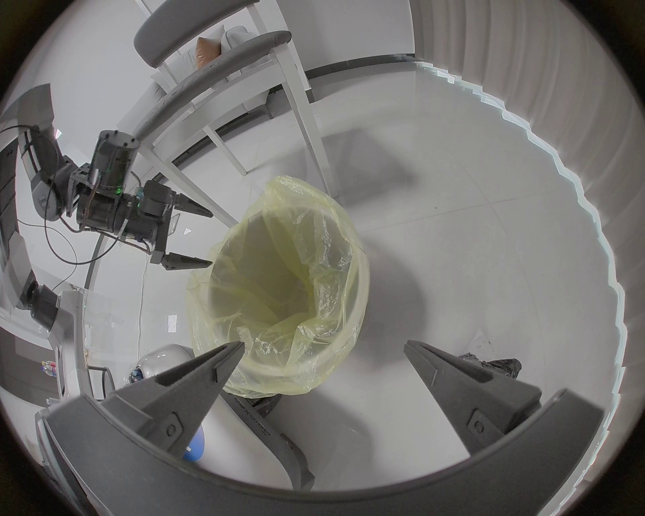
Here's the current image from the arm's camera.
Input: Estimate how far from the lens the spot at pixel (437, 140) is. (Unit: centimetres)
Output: 52.2 cm
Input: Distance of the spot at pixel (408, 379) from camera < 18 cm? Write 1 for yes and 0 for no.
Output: 0
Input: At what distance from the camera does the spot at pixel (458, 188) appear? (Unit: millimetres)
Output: 430 mm
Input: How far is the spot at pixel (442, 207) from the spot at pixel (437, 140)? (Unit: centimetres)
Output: 34.6 cm
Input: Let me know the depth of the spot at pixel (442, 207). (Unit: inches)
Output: 16.7 in
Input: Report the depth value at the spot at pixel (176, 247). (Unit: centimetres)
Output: 71.4 cm
